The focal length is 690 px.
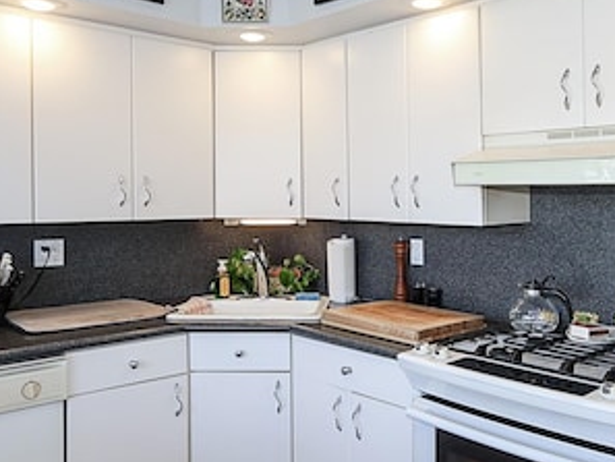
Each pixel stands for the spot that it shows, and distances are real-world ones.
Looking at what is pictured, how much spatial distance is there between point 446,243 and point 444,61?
2.61ft

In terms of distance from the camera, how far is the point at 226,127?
3.26 meters

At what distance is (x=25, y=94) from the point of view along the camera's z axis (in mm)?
2755

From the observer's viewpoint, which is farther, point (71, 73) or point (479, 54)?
point (71, 73)

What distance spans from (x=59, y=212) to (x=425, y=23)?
164 centimetres

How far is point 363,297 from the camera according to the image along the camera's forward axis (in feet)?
10.8

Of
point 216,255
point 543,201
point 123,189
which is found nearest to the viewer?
point 543,201

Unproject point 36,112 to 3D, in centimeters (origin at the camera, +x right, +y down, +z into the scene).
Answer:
(-105, -46, 278)

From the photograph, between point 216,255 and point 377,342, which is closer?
point 377,342

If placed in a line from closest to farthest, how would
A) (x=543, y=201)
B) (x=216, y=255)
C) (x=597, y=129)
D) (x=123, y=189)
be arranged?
(x=597, y=129) < (x=543, y=201) < (x=123, y=189) < (x=216, y=255)

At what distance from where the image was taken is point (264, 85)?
3.25m

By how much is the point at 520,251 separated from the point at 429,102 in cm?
68

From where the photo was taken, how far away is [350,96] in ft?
9.71

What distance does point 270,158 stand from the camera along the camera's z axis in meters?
3.24

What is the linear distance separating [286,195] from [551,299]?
53.3 inches

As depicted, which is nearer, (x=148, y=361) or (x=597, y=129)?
(x=597, y=129)

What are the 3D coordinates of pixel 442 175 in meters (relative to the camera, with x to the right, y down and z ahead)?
(0.52, -0.21, 2.57)

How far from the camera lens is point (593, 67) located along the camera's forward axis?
2059mm

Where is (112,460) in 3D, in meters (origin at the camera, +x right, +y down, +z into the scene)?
(-0.71, 0.85, 2.65)

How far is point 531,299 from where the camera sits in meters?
2.35

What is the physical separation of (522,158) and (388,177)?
745 mm

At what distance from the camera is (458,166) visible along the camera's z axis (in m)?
2.29

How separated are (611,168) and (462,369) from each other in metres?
0.72
